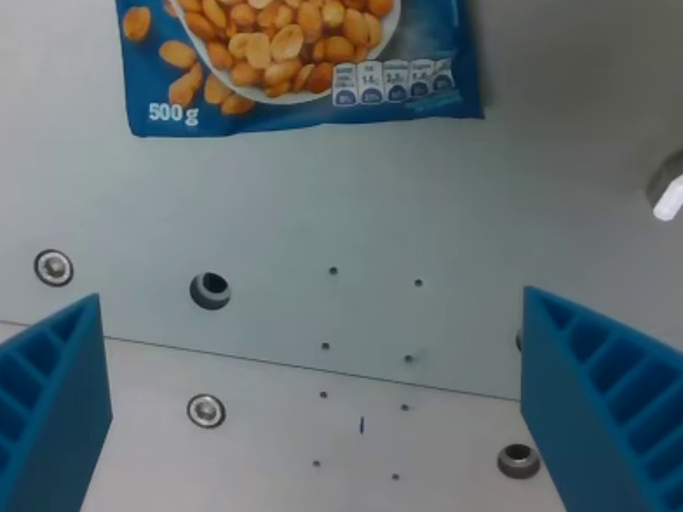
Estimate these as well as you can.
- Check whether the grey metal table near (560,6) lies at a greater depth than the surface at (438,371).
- No
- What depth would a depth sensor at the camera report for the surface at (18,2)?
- 507 mm
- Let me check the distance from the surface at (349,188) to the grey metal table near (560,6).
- 133 mm
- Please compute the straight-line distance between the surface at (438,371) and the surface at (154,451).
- 179 mm
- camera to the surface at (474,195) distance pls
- 519 mm
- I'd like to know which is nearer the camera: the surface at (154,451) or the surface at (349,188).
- The surface at (349,188)
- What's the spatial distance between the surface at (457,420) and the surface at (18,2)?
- 316 mm
